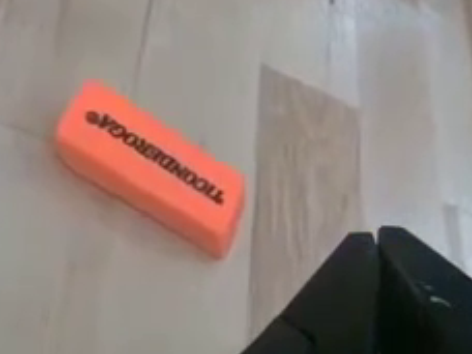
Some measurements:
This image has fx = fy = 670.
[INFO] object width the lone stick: 23 mm
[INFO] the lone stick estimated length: 54 mm
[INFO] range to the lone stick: 175 mm
